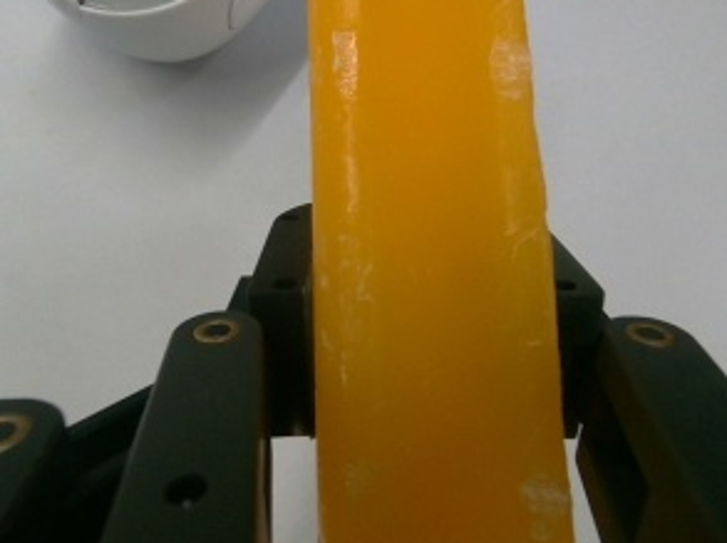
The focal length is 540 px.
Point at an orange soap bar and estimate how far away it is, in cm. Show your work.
Pixel: (437, 368)
Edges: (312, 266), (548, 259)
Apparent size = √((548 − 312)² + (266 − 259)²) = 236 px
Physical size ≈ 3.3 cm
Distance = focal length × physical size ÷ apparent size = 540 × 3.3 ÷ 236 = 7.6 cm
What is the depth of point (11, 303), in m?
0.186
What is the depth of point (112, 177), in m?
0.202
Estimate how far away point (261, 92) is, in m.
0.217
